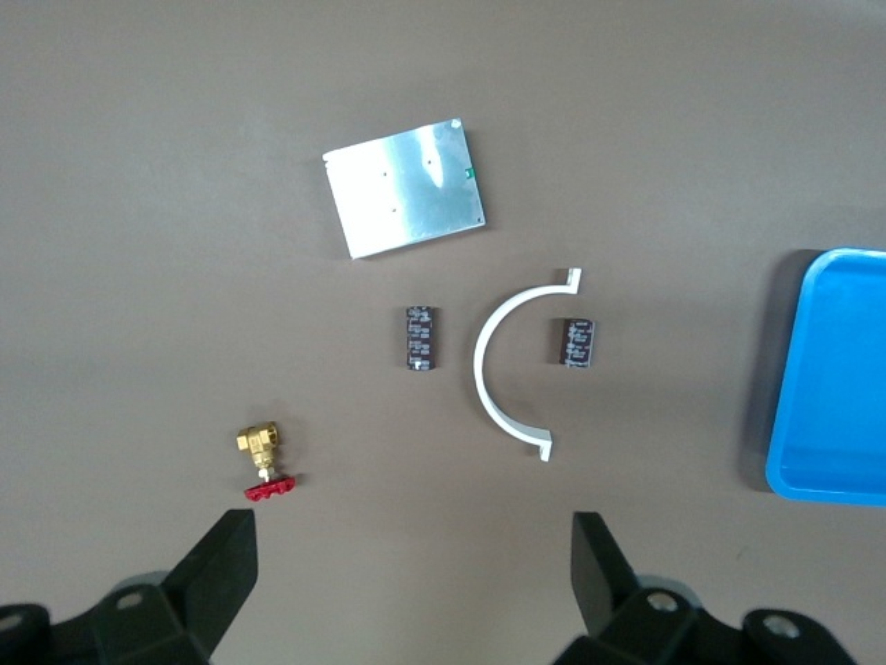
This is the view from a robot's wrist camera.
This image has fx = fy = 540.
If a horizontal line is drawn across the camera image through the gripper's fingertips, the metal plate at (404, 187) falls above it.
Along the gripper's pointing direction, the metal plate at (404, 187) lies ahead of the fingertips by 344 mm.
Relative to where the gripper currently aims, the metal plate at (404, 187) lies 29 mm to the left and 171 mm up.
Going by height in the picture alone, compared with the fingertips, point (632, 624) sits lower.
